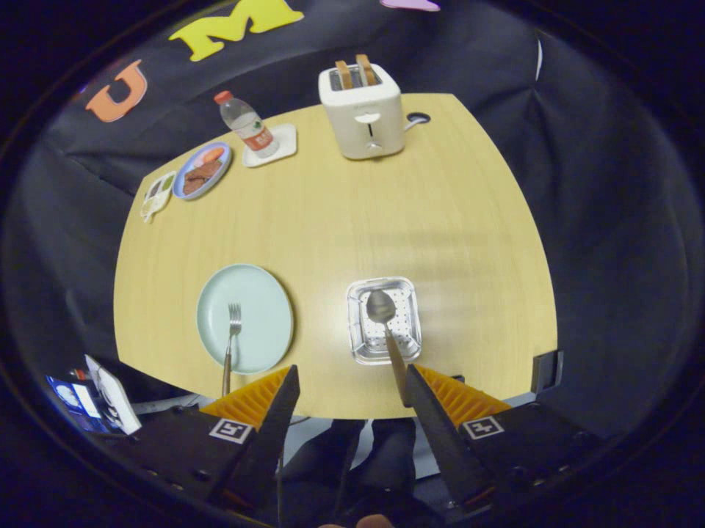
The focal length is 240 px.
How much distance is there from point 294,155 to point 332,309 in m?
0.38

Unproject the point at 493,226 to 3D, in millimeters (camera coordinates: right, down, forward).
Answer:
(228, -70, 331)

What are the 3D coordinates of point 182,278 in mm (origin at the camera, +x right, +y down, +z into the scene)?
(-371, 33, 417)

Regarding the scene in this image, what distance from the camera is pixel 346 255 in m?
0.37

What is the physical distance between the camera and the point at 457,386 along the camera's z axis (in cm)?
10.0

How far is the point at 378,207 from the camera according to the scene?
0.38 m

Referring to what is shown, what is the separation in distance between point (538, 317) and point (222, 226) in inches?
24.11

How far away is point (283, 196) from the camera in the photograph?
1.402 feet

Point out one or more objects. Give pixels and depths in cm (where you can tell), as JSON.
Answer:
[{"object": "square wire cutlery holder", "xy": [358, 345]}, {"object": "white toaster", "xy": [363, 110], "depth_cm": 27.4}, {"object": "fork", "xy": [230, 345], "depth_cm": 33.6}, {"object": "small sauce tray", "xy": [158, 194]}, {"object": "black clamp", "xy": [546, 372]}, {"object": "spoon", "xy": [383, 315], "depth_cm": 29.7}]

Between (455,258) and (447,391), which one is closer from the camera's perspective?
(447,391)

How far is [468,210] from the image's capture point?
0.35m

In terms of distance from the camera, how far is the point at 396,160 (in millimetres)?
401

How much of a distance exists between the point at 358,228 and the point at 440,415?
332 mm

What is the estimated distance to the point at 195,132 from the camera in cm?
56.6

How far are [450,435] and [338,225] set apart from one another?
1.188ft

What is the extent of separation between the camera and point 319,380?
31.6cm

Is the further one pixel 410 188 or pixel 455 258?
pixel 410 188

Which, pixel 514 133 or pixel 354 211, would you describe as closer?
pixel 354 211
